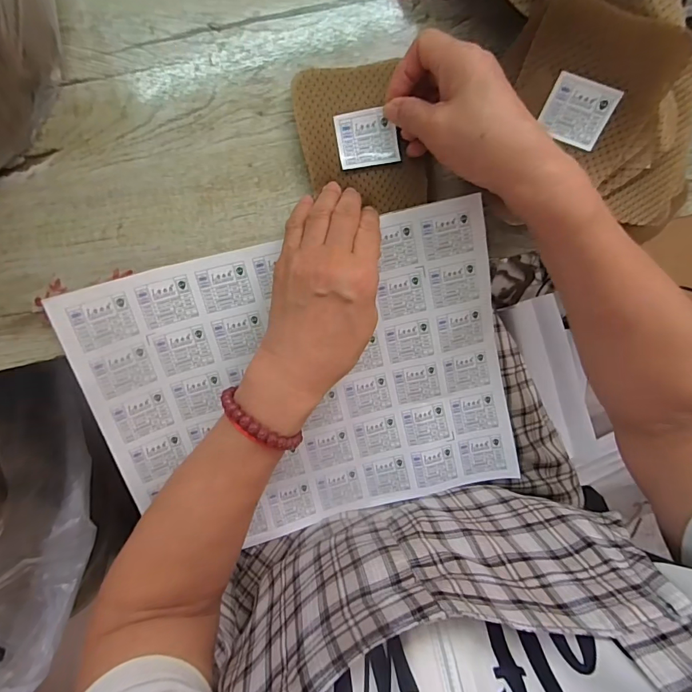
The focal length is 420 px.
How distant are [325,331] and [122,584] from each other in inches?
8.34

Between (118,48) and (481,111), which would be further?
(118,48)

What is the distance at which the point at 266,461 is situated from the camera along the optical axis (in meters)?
0.281

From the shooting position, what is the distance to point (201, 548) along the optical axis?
0.275 m

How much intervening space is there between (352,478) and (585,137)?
0.335 metres

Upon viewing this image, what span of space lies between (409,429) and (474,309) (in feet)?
0.399

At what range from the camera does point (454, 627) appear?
20.7 centimetres

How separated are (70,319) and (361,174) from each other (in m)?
0.231

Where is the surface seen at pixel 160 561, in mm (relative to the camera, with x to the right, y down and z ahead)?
(-122, 143, 278)

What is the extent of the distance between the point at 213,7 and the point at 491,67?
0.215 m

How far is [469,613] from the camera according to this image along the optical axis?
0.187 meters

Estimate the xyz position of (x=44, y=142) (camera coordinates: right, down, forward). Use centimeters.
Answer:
(-22.4, -15.0, 31.6)

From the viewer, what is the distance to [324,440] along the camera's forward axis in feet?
1.228

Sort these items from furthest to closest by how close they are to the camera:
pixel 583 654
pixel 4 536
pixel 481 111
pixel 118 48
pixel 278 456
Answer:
1. pixel 4 536
2. pixel 118 48
3. pixel 278 456
4. pixel 481 111
5. pixel 583 654

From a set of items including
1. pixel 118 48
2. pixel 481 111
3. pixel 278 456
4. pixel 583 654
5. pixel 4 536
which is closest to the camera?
pixel 583 654

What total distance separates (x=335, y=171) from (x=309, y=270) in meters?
0.105

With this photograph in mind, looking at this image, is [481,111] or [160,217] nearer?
[481,111]

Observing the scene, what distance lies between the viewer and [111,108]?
0.315m

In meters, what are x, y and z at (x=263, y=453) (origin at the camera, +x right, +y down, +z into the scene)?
(-0.055, 0.072, 0.279)

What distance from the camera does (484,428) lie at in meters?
0.383

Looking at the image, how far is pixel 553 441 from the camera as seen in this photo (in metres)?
0.431

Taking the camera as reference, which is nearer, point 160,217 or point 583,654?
point 583,654

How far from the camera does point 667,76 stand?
0.280 metres
